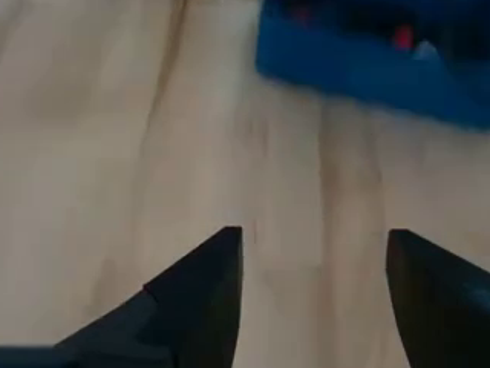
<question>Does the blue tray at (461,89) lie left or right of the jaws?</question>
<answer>right</answer>
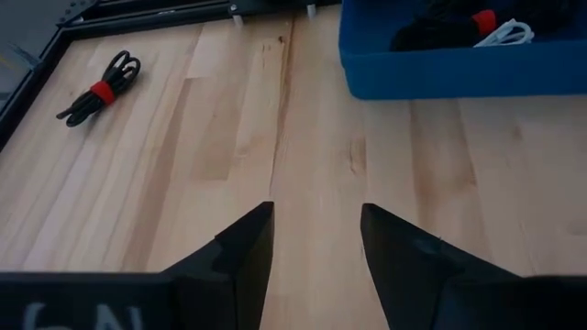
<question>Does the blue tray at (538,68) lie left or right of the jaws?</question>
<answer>right</answer>
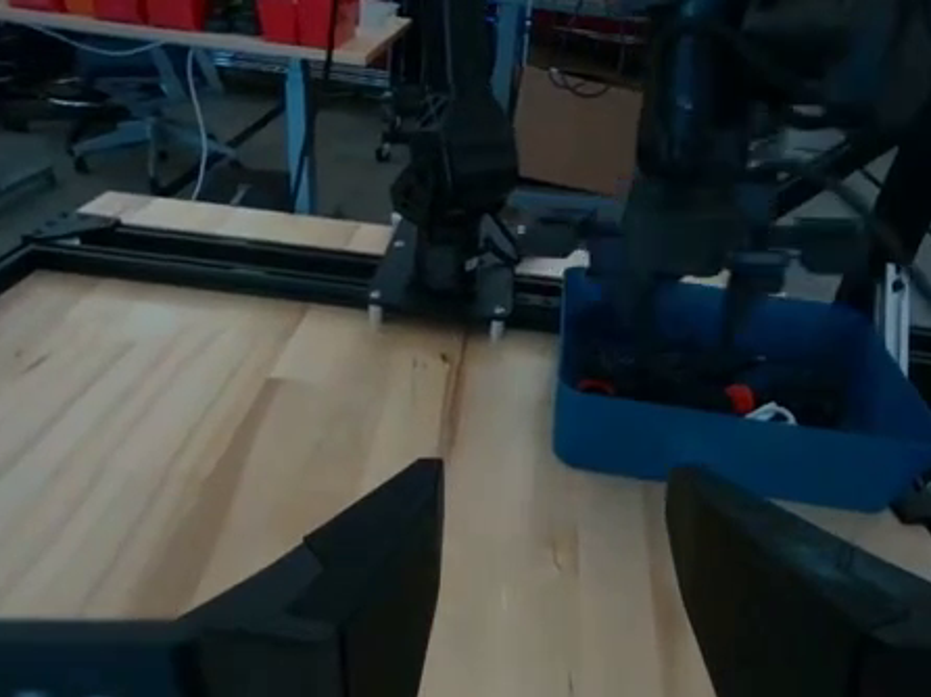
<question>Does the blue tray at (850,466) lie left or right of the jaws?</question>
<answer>right</answer>
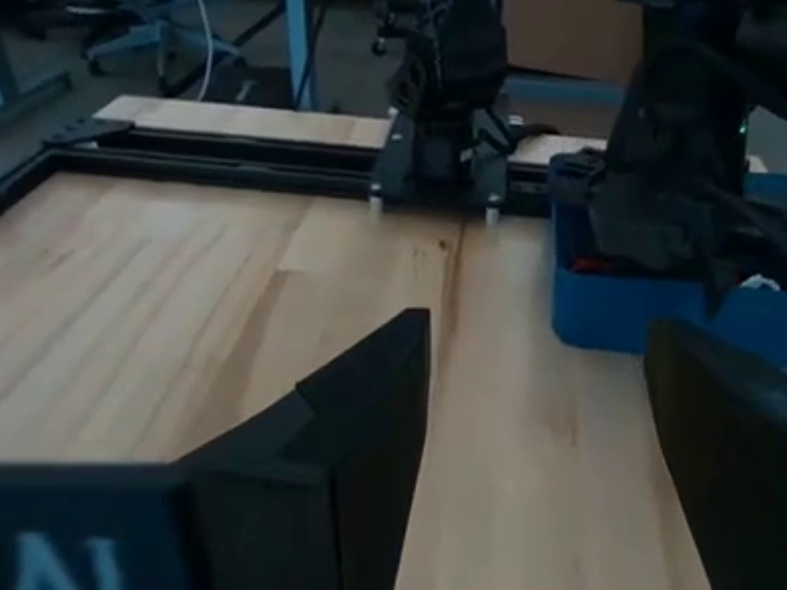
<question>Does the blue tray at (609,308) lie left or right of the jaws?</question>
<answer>right</answer>
